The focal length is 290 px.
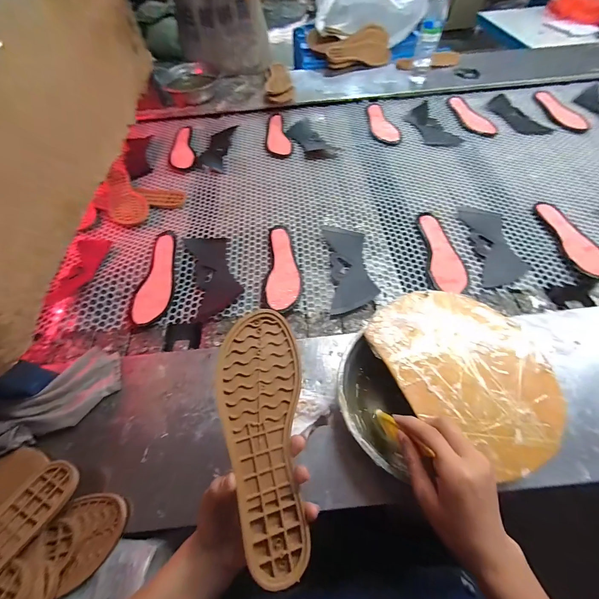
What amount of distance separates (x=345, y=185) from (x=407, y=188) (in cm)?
15.2

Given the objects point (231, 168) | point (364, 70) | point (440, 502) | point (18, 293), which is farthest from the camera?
point (364, 70)

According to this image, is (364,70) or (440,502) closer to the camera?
(440,502)

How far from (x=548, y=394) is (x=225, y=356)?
38.8 centimetres

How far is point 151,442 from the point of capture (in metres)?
0.41

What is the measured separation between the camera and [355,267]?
1.927 feet

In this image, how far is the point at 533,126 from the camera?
0.82 m

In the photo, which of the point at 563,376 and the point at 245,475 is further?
the point at 563,376

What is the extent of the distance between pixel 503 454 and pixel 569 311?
0.33 meters

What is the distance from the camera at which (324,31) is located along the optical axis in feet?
3.40

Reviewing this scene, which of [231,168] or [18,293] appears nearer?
[18,293]

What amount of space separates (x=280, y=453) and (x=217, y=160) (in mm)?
785

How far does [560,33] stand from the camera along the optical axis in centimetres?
113.4

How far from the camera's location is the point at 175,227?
26.70 inches

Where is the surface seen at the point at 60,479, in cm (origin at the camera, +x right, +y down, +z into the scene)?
(-29.4, 22.1, 35.8)

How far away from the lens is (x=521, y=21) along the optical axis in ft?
4.05

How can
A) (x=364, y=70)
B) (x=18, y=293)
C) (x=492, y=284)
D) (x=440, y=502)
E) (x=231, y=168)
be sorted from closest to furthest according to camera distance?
(x=440, y=502)
(x=18, y=293)
(x=492, y=284)
(x=231, y=168)
(x=364, y=70)

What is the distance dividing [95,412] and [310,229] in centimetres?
51.7

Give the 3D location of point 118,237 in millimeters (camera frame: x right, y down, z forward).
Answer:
(-420, -144, 673)

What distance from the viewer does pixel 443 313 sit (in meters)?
0.42

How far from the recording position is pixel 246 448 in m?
0.28

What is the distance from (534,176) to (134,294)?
0.97 metres

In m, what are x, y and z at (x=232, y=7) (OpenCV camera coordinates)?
(-0.208, -0.915, 0.899)
